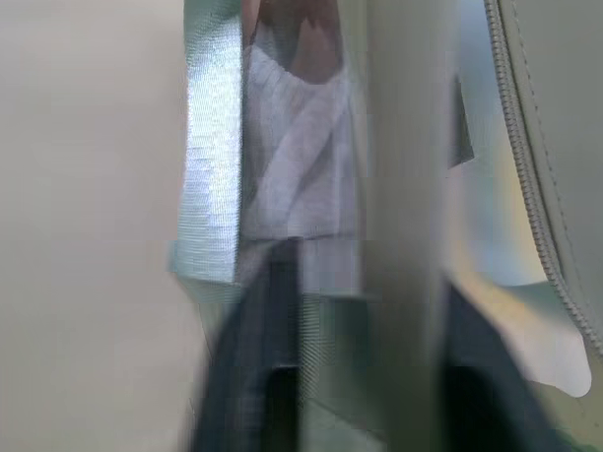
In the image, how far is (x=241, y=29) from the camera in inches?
5.32

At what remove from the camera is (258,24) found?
0.441ft

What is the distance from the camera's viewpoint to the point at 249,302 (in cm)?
7.0

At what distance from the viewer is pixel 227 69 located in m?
0.134

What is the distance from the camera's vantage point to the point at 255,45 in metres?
0.134

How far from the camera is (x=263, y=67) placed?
0.132 metres

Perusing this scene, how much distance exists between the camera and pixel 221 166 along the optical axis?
12.6cm

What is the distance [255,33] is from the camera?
0.134 meters
